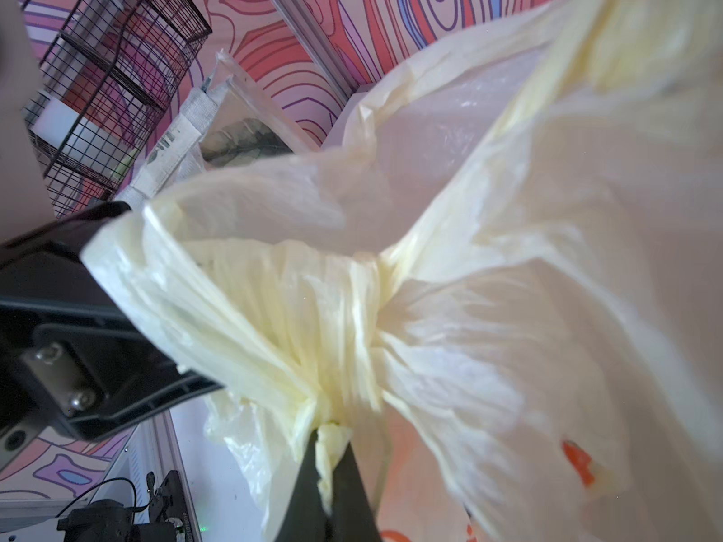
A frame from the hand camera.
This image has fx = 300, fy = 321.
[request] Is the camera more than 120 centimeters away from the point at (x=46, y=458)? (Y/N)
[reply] N
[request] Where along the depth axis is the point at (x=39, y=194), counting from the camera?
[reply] 10 centimeters
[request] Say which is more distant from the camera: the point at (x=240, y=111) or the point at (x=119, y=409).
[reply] The point at (x=240, y=111)
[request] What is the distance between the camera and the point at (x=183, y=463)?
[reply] 46 centimeters
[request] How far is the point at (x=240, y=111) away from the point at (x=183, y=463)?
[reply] 51 centimeters
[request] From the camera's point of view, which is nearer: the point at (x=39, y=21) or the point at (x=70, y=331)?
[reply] The point at (x=70, y=331)
